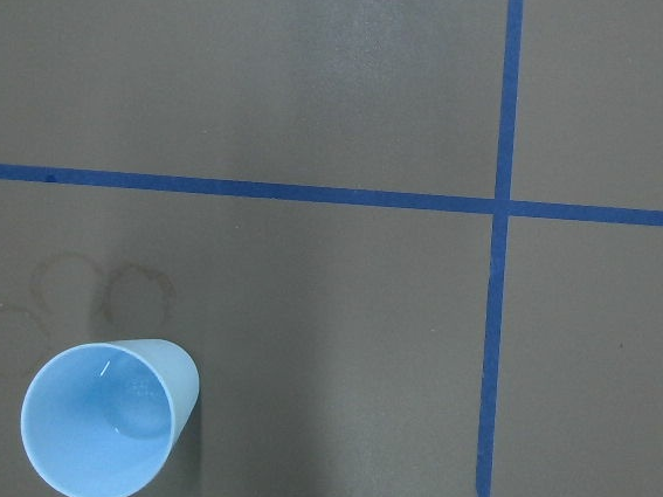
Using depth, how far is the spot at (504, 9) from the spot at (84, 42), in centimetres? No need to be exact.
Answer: I get 28 centimetres.
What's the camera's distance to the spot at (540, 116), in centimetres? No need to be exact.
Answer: Roughly 35 centimetres.
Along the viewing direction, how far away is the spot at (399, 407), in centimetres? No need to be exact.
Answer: It's roughly 35 centimetres from the lens.
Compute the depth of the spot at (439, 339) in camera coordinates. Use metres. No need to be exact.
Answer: Depth: 0.35 metres.
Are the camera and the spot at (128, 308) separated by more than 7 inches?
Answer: Yes.
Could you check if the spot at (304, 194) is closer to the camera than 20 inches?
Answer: Yes.
